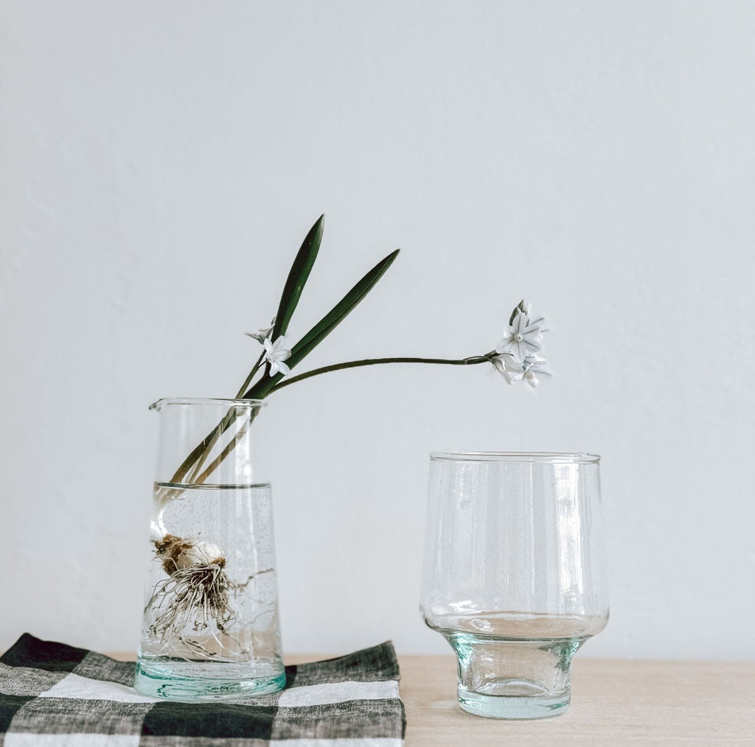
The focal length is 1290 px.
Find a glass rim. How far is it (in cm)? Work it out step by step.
Position in the image: (517, 456)
Edge pixels: (430, 456), (599, 457)
Apparent span = √((599 - 430)² + (457 - 456)²) = 169 px
Physical span ≈ 7.9 cm
Depth = focal length × physical span / apparent span = 1290 × 7.9 / 169 = 60.3 cm
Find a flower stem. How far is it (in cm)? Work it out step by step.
Position in the image: (384, 361)
Edge pixels: (276, 386), (495, 354)
Apparent span = √((495 - 276)² + (386 - 354)²) = 221 px
Physical span ≈ 10.6 cm
Depth = focal length × physical span / apparent span = 1290 × 10.6 / 221 = 61.9 cm
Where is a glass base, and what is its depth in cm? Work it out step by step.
Position in the image: (206, 684)
Edge pixels: (133, 683), (284, 684)
Apparent span = √((284 - 133)² + (684 - 683)²) = 151 px
Physical span ≈ 7.1 cm
Depth = focal length × physical span / apparent span = 1290 × 7.1 / 151 = 60.7 cm
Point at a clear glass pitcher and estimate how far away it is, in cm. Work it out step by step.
Position in the image: (210, 559)
Edge pixels: (210, 401), (210, 697)
Apparent span = 697 - 401 = 296 px
Physical span ≈ 14.0 cm
Depth = focal length × physical span / apparent span = 1290 × 14.0 / 296 = 61.0 cm
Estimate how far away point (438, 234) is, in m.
0.74
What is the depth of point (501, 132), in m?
0.74
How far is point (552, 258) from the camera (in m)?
0.73
